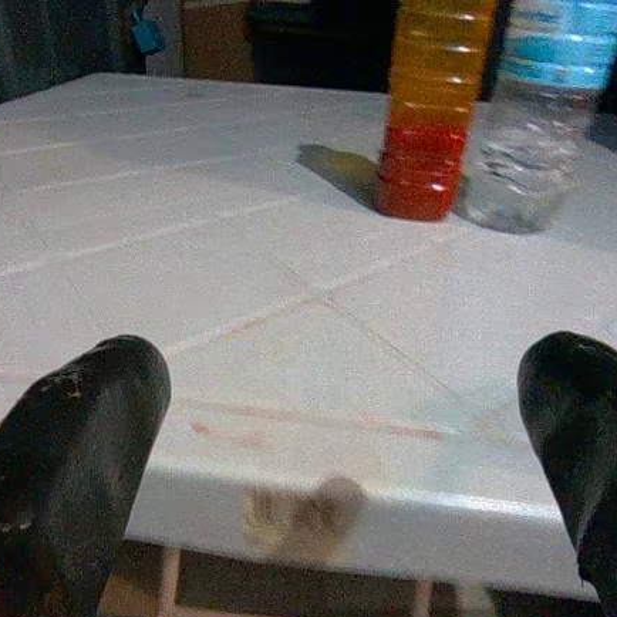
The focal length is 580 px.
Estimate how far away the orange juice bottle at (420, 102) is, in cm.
34.2
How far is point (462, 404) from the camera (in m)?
0.209
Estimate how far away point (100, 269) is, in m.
0.283
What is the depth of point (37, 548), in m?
0.061
